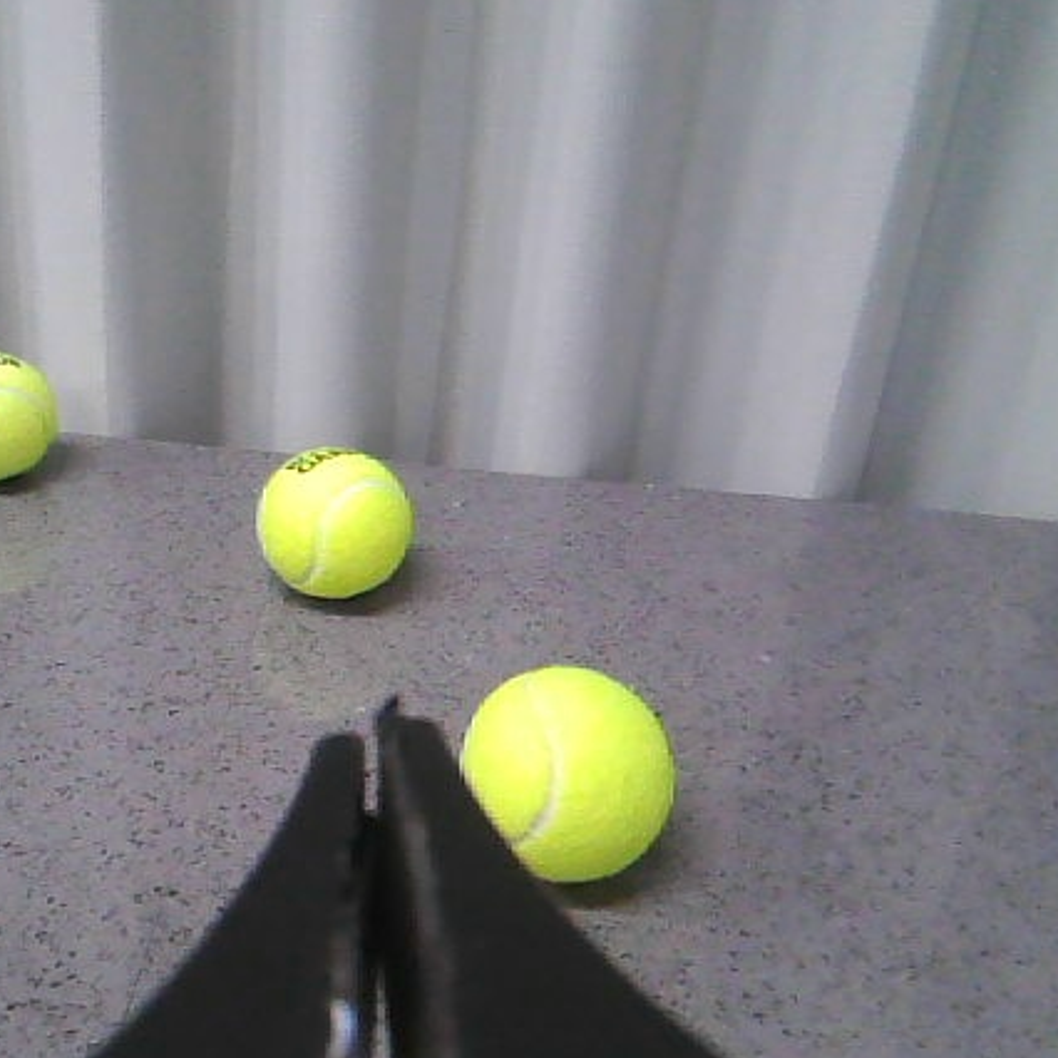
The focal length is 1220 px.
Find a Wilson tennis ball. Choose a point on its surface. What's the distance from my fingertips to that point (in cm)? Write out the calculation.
Where the fingertips would meet: at (388, 818), depth ≈ 11.7 cm
Wilson tennis ball: at (567, 758), depth ≈ 36.9 cm
Forward = object depth - fingertip depth = 36.9 - 11.7 = 25.2 cm
Right of the fingertips ≈ 6.0 cm
Down from the fingertips ≈ 5.1 cm
Total distance = sqrt(forward^2 + right^2 + down^2) = sqrt(25.2^2 + 6.0^2 + 5.1^2) = 26.4 cm
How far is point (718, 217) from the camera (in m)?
0.654
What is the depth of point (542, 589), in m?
0.571
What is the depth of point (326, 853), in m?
0.089
